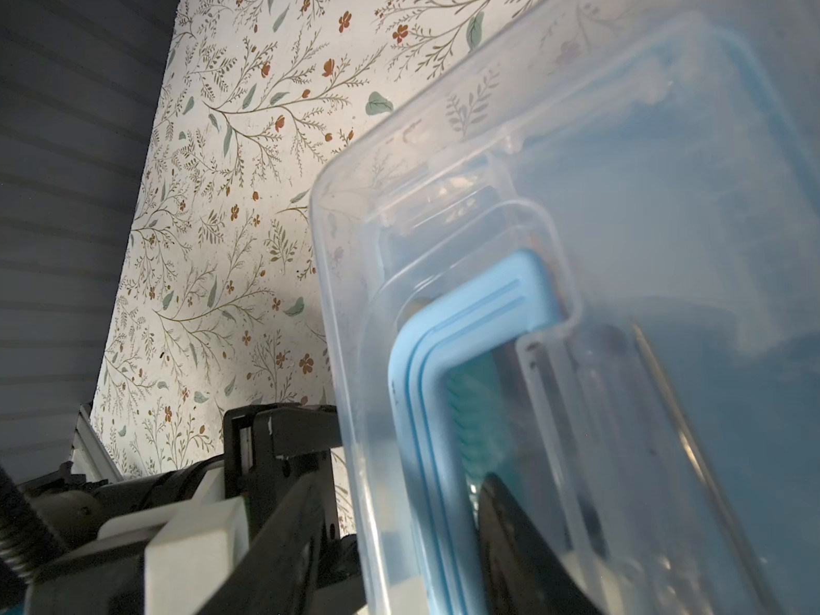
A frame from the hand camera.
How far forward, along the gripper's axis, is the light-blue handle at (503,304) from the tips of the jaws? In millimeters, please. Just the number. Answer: 28
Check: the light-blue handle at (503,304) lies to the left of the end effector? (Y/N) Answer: N.
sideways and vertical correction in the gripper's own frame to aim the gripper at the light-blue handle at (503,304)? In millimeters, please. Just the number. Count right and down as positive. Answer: 31, -40
